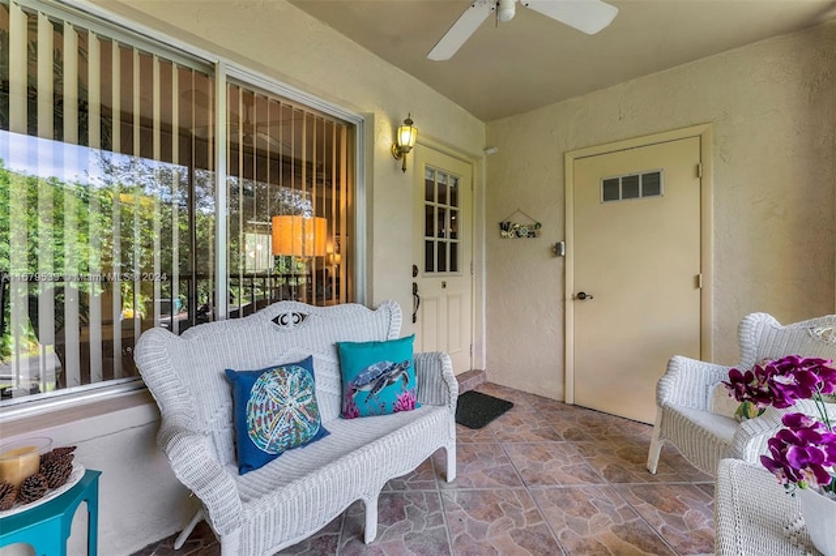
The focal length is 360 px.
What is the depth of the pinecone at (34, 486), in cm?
104.4
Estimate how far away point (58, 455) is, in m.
1.17
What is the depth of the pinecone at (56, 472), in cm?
111.3
